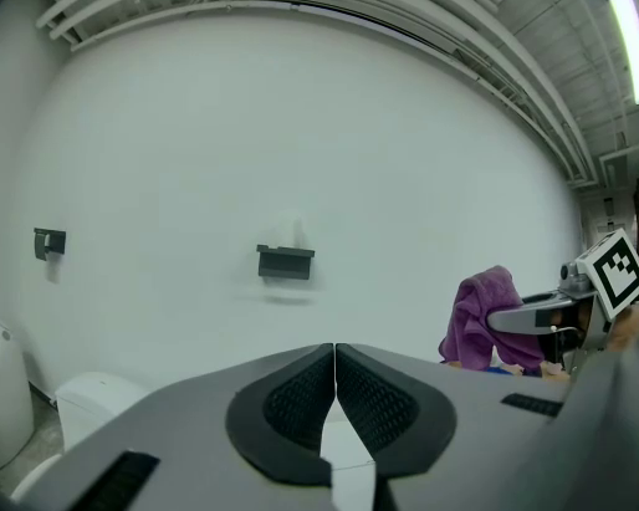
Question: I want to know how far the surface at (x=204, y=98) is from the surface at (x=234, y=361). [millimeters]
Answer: about 944 millimeters

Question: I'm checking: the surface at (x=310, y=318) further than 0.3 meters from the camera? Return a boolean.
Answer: true

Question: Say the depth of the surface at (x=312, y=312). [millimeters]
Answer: about 583 millimeters

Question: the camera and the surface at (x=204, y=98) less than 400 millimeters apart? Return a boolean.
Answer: false

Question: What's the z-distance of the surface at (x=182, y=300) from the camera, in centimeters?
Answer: about 52 centimeters

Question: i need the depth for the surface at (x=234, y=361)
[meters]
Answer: about 0.54 meters

